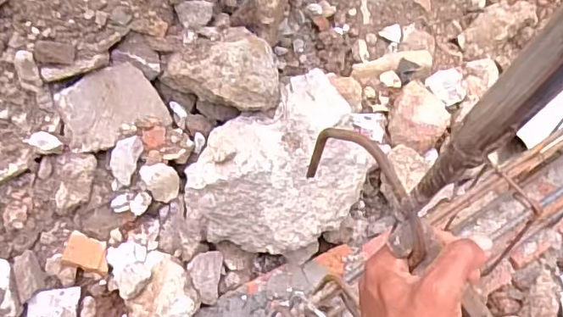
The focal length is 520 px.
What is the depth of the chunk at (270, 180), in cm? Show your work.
Edge pixels: (187, 219), (350, 110)
Physical span ≈ 27.6 cm
Apparent span = √((350 - 187)² + (219 - 110)²) = 196 px
Depth = focal length · physical span / apparent span = 520 · 27.6 / 196 = 73.2 cm
